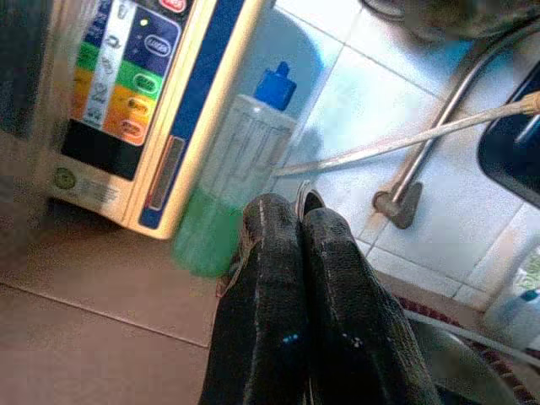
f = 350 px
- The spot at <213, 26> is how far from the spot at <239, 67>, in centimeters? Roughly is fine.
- 3 cm.
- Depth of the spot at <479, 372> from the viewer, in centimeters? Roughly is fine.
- 48 cm.
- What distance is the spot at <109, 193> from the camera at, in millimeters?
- 296 mm.
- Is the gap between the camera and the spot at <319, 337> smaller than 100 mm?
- Yes.
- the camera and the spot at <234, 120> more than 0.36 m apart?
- No.
